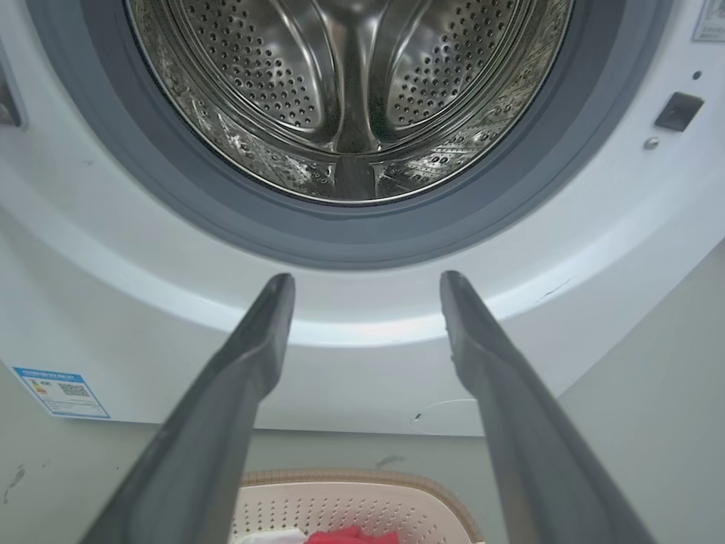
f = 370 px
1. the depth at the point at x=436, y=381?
16.0 in
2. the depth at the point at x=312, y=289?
13.0 in
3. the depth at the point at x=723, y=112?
8.4 in
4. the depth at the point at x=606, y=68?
8.0 in
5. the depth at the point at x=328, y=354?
14.4 in
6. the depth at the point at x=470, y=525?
13.0 in
